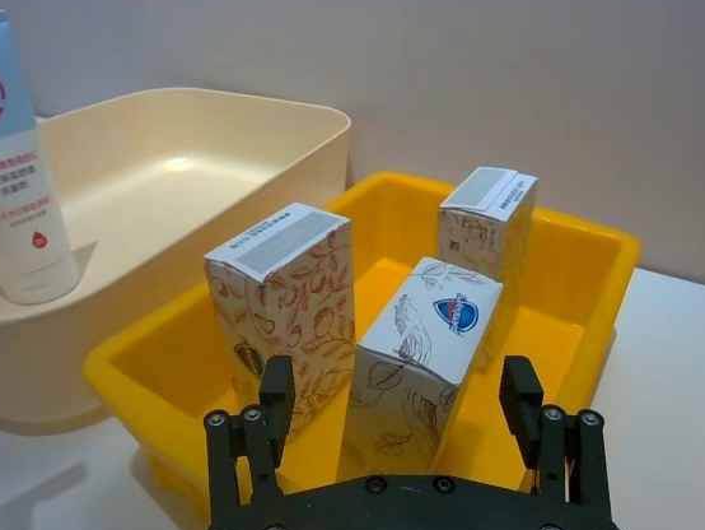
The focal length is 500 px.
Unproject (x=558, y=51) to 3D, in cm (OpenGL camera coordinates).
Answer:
(14.5, 15.0, -34.7)

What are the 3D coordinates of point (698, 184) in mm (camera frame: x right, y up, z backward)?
(243, 57, -341)

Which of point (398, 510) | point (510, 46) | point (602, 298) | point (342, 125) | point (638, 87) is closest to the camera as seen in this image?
point (398, 510)

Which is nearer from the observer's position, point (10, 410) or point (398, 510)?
point (398, 510)

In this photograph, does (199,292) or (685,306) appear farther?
(685,306)

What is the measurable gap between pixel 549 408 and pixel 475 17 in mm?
314

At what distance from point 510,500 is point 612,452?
172 millimetres

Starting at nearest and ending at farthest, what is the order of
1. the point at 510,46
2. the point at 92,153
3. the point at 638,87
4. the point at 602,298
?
1. the point at 602,298
2. the point at 638,87
3. the point at 510,46
4. the point at 92,153

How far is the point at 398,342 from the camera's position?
6.34 inches

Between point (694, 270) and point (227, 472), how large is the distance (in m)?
0.382

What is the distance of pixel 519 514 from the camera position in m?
0.109

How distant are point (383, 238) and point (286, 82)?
0.681ft

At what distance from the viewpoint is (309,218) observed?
0.235 m

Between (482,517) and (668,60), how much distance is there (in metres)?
0.331

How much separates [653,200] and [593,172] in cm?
4.7

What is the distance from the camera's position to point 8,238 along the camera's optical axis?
0.321 metres

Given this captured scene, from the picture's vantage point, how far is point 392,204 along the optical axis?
359mm

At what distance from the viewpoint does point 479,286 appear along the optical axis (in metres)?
0.188

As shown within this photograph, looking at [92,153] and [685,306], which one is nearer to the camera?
[685,306]

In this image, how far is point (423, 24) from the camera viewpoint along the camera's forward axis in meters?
0.387

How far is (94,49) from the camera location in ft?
1.990

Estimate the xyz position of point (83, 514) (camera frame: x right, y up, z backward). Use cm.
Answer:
(-12.1, -11.2, -22.5)

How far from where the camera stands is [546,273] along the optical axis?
31.5cm
